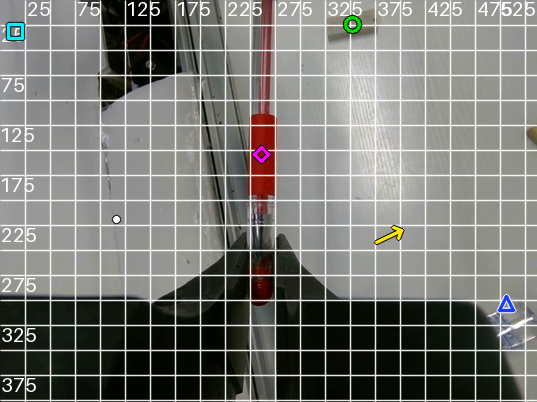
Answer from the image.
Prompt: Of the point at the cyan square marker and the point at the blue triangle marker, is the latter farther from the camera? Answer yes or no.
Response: no

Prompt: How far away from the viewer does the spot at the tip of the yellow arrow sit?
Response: around 329 mm

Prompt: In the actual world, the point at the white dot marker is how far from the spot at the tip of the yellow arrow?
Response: around 348 mm

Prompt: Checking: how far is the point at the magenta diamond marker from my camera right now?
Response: around 115 mm

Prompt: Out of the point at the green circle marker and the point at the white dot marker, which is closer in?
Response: the point at the green circle marker

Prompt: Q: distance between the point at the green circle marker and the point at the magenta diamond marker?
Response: around 311 mm

